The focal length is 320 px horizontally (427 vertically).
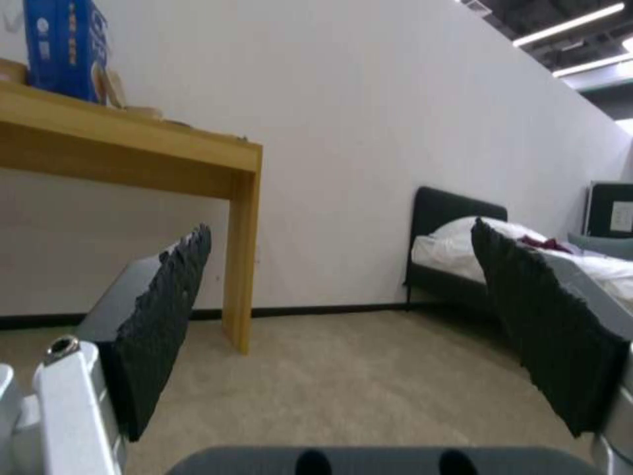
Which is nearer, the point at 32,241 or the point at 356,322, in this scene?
the point at 32,241

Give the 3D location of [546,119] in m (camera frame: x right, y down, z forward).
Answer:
(2.629, -1.031, 3.672)

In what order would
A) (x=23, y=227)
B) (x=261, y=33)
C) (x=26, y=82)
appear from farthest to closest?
1. (x=261, y=33)
2. (x=23, y=227)
3. (x=26, y=82)

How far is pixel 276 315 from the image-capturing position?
6.991 feet

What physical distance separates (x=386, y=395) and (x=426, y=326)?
1.143 m

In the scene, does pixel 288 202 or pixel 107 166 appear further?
pixel 288 202

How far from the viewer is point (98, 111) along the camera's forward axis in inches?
49.36

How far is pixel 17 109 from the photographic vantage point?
3.733ft

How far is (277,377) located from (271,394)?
5.36 inches

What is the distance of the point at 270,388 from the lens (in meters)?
1.329

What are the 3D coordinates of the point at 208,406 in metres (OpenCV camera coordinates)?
(-0.393, 0.453, 1.159)

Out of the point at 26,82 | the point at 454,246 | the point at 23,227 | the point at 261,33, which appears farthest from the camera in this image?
the point at 454,246

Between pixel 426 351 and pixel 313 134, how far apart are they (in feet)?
4.130

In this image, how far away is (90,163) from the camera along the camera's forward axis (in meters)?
1.508

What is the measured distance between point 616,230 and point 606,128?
1.165 metres

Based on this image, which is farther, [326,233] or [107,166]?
[326,233]

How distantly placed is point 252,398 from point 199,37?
55.89 inches

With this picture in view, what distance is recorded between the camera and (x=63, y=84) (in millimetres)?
1175

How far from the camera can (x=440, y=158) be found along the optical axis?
9.241 feet

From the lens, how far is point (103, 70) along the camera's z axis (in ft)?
4.301

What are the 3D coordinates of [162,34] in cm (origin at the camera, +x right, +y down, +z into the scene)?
(-79.3, -78.3, 163.5)

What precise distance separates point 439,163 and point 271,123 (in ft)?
5.204

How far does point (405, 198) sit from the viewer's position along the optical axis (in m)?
2.647
